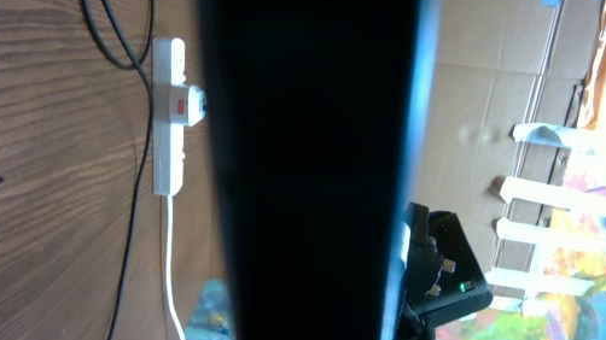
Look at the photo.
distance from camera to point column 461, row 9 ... 886 millimeters
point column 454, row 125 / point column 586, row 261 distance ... 565 millimeters
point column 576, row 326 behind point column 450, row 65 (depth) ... 194 millimeters
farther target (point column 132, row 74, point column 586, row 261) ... point column 586, row 261
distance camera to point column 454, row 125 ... 955 millimeters
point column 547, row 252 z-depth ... 1046 millimeters
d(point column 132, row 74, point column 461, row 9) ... 756 millimeters
